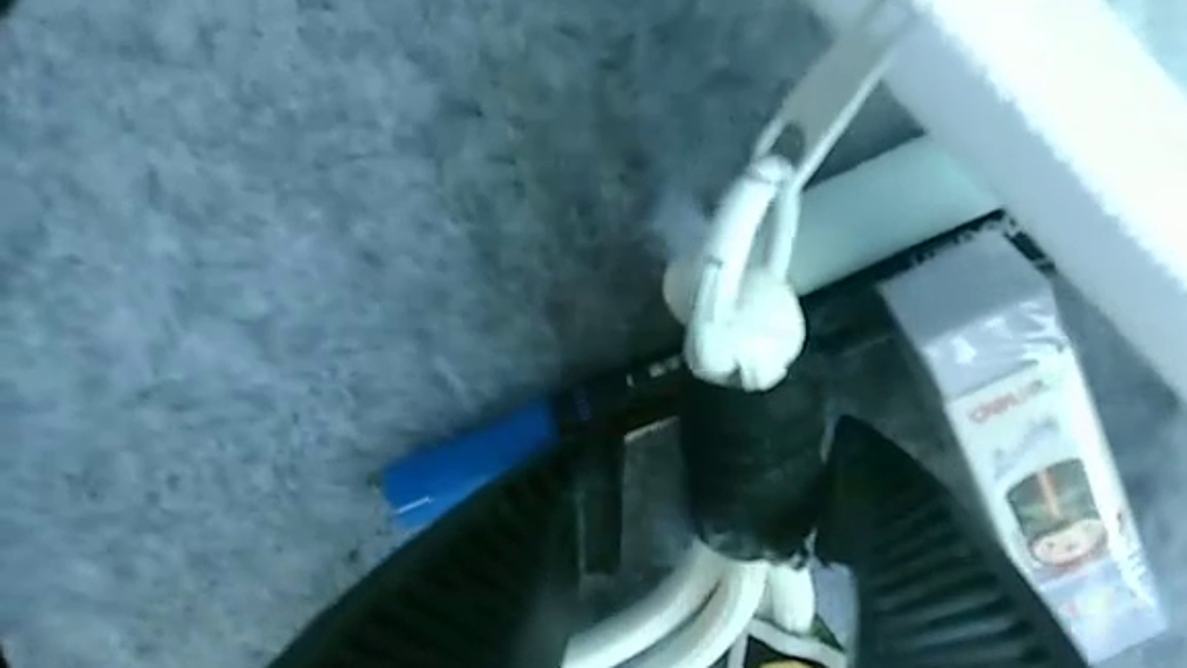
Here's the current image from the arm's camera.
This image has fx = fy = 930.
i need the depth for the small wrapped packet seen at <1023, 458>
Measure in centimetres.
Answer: About 10.8cm
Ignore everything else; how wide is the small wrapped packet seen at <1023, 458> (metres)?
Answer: About 0.016m
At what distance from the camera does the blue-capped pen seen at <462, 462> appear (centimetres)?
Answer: About 12.4cm
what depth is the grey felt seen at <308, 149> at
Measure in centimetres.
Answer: About 11.5cm
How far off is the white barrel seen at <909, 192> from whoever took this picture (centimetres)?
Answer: About 11.1cm
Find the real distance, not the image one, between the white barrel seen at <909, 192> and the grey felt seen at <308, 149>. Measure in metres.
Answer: About 0.074m
